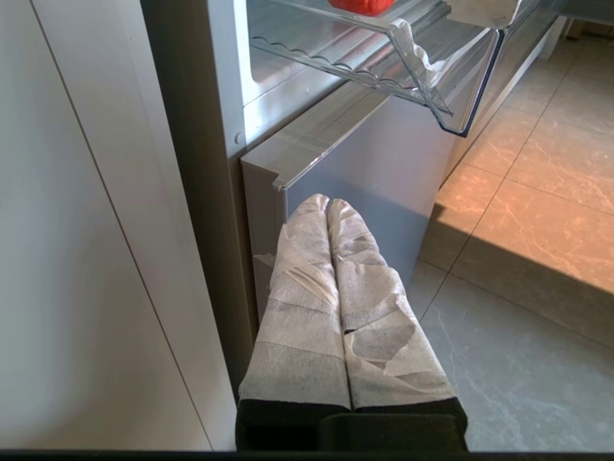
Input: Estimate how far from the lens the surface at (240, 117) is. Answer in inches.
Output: 14.5 in
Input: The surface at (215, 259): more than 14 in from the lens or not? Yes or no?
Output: Yes
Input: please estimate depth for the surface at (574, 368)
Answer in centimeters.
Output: 115.3 cm
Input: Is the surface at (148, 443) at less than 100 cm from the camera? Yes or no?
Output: Yes
